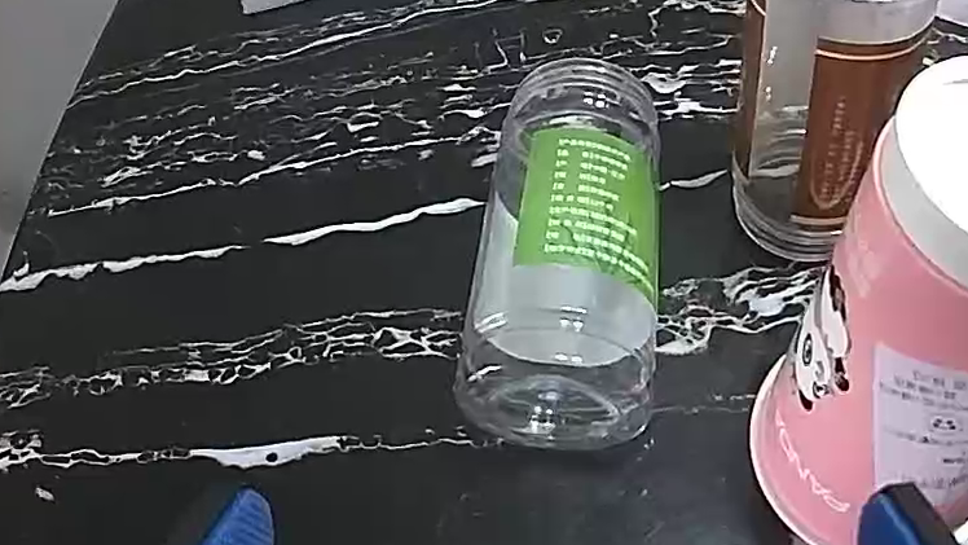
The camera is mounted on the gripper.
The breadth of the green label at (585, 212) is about 0.044 meters.
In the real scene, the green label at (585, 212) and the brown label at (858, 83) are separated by 0.091 meters, point to point.
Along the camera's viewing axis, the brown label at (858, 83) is 0.219 meters out.
